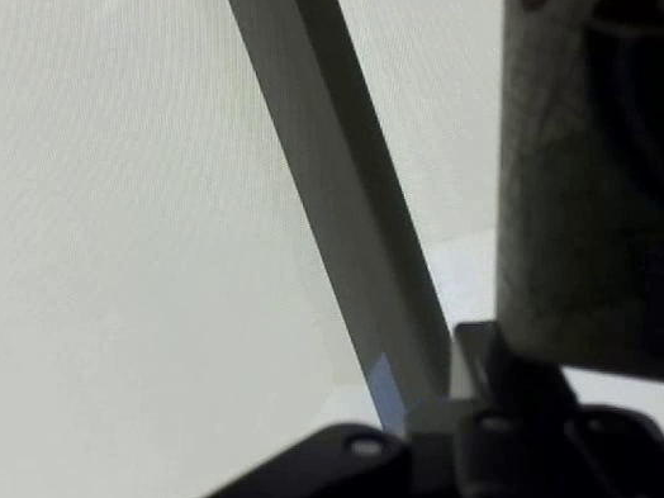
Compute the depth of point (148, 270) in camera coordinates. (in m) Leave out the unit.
0.892
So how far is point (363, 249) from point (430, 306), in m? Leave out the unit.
0.098
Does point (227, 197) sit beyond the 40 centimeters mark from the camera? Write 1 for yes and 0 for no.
1
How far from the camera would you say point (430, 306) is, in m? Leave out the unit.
0.982
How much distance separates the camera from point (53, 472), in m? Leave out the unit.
0.882
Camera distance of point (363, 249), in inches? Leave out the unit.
37.6
